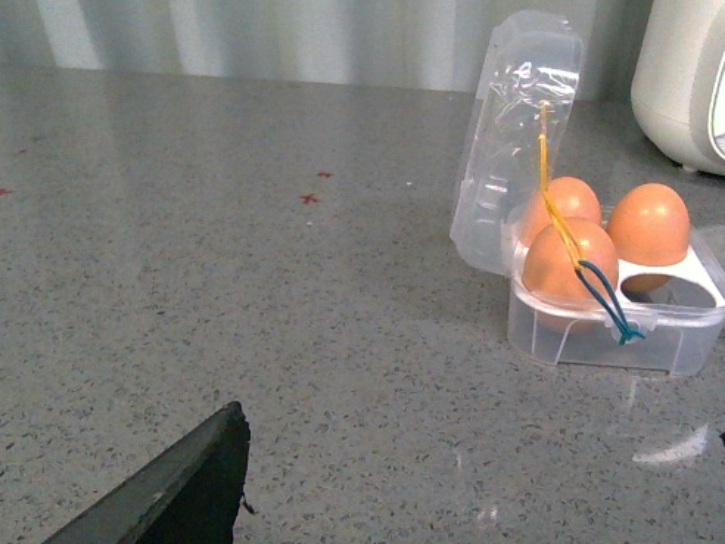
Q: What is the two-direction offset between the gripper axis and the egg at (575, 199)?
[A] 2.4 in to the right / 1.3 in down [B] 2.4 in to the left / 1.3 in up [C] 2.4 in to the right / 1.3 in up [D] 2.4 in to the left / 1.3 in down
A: [A] 2.4 in to the right / 1.3 in down
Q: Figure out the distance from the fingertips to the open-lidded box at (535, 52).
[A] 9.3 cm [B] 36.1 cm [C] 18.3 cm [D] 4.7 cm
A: [C] 18.3 cm
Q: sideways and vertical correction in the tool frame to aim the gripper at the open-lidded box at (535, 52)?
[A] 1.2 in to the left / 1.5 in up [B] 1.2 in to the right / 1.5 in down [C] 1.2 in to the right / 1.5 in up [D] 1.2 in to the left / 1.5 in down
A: [C] 1.2 in to the right / 1.5 in up
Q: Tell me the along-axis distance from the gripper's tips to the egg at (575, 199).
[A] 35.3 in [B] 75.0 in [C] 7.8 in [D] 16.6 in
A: [C] 7.8 in
